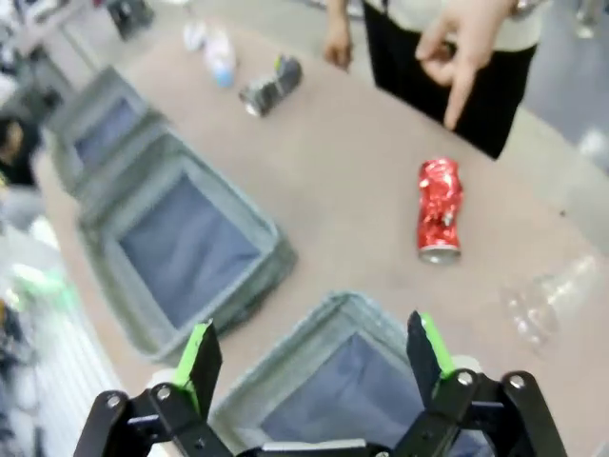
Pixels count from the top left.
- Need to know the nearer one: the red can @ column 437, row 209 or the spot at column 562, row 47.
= red can @ column 437, row 209
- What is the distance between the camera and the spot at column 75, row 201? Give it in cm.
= 59.2
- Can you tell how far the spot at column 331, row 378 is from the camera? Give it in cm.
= 37.0
